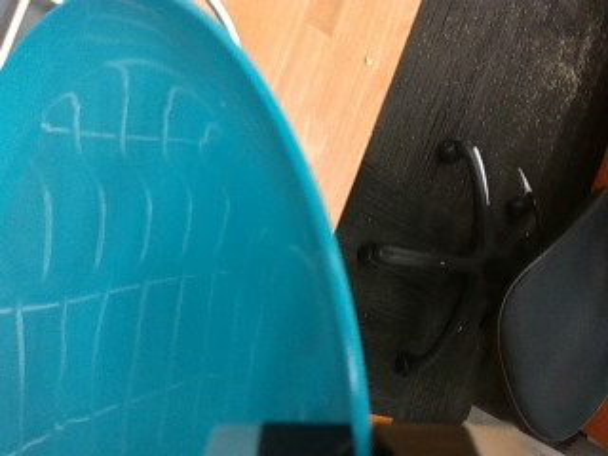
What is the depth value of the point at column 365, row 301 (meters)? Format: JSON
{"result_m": 1.466}
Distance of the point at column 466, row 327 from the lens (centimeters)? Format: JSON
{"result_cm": 171.1}
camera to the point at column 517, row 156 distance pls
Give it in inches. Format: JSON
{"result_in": 66.3}
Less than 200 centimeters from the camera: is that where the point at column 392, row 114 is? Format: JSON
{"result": true}
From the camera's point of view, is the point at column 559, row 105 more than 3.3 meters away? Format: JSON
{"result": false}
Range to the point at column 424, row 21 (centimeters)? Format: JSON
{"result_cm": 140.7}
